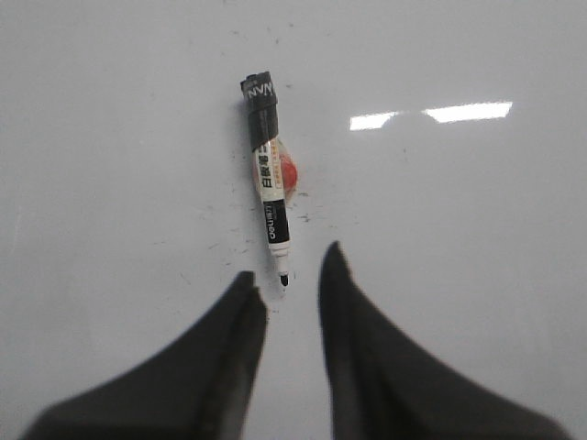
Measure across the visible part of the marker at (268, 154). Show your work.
Physical size ≈ 12.2 cm
Edges: (255, 74), (287, 260)
Size in the image = √((287 − 255)² + (260 − 74)²) = 189 px
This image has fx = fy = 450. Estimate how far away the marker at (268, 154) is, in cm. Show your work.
Depth = focal length × physical size / size in the image = 450 × 12.2 / 189 = 29.0 cm
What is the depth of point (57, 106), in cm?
31.9
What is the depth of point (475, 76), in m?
0.30
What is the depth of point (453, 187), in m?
0.31
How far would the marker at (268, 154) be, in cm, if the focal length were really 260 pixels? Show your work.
Depth = focal length × physical size / size in the image = 260 × 12.2 / 189 = 16.8 cm
